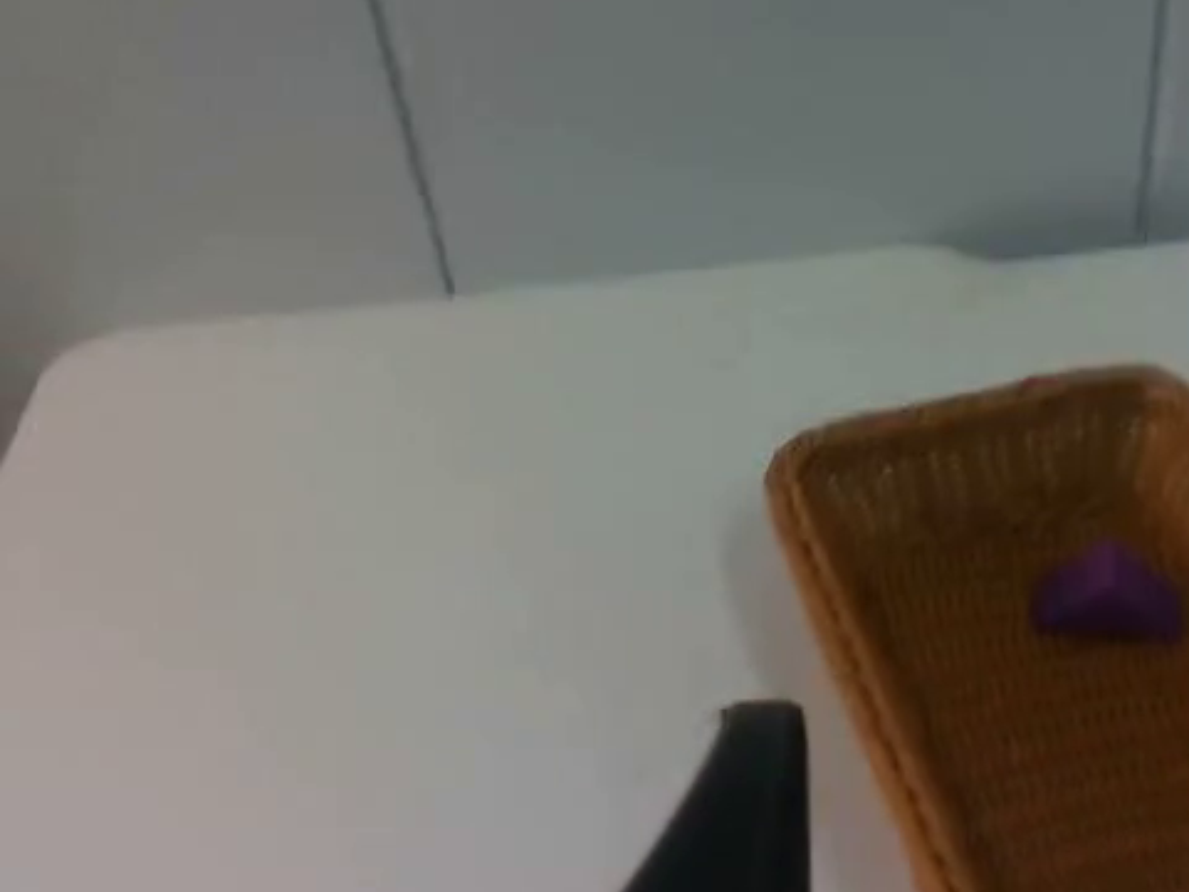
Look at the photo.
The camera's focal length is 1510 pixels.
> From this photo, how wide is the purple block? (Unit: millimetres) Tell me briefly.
Somewhere near 38 mm.
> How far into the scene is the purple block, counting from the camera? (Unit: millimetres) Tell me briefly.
607 mm.
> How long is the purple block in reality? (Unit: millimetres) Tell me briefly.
It measures roughly 57 mm.
